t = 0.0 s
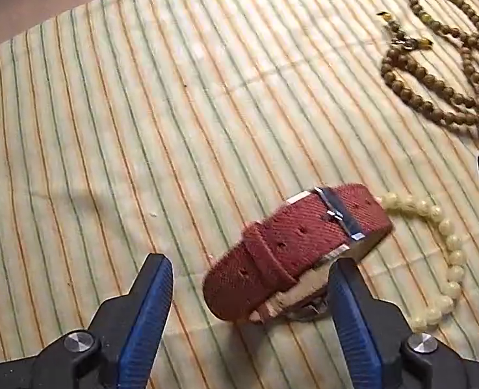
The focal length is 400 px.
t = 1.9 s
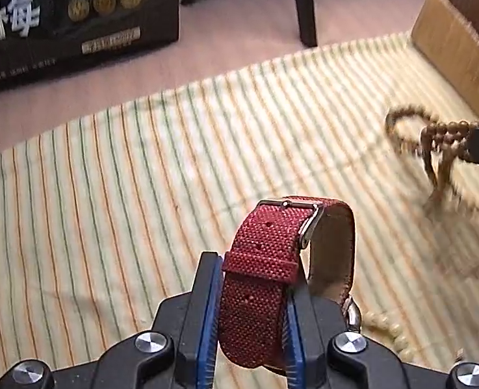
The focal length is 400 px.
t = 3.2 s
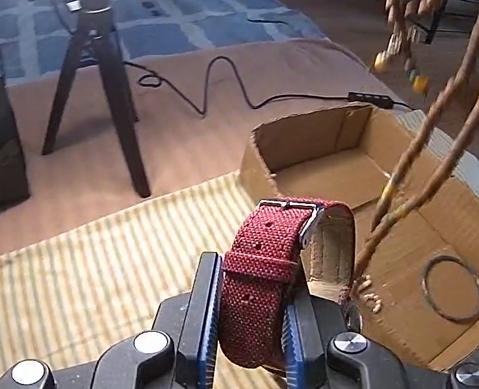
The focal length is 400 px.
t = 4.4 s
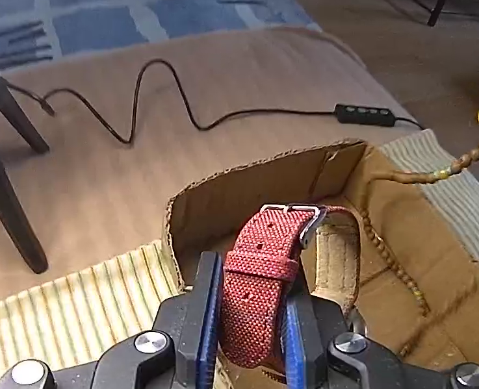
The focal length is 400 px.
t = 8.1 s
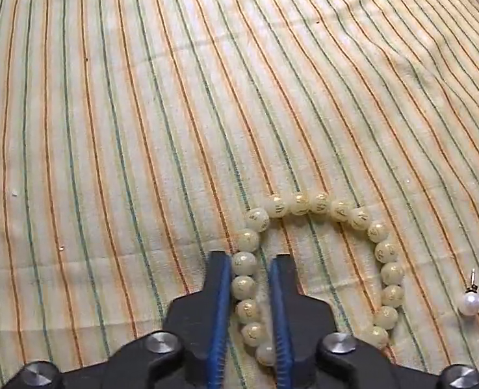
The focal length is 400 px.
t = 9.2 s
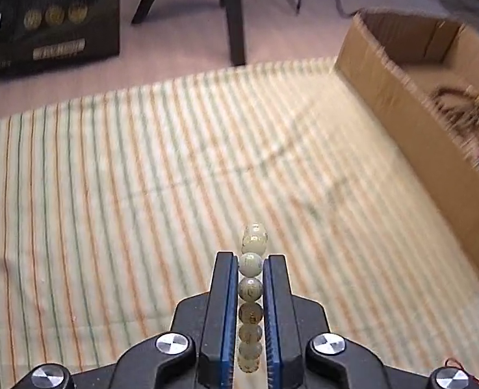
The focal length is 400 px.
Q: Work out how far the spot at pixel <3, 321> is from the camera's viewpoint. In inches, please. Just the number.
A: 7.2
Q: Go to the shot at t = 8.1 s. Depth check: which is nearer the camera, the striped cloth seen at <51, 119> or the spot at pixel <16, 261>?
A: spot at pixel <16, 261>
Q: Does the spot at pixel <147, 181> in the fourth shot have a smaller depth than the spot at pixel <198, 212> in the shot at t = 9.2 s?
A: no
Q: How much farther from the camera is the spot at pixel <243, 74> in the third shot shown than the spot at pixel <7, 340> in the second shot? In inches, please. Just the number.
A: 14.7
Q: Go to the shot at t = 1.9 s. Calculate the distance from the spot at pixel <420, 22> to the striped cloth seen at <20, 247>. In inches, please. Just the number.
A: 13.5
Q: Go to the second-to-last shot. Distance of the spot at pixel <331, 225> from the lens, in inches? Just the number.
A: 5.2
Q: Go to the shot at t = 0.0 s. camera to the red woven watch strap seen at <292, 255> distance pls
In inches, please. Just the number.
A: 4.1
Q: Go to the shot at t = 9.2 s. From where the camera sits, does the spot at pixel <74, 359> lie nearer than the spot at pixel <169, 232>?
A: yes
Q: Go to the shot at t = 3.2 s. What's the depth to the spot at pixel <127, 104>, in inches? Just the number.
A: 13.3
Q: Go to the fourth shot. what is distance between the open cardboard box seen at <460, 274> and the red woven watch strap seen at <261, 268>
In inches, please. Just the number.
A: 8.1
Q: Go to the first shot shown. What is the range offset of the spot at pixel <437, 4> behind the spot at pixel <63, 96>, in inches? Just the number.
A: 1.9
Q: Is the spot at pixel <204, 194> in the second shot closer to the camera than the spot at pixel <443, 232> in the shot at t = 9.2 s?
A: yes
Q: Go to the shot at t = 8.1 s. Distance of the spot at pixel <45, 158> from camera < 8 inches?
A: yes
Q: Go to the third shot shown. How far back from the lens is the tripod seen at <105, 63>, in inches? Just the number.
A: 12.2
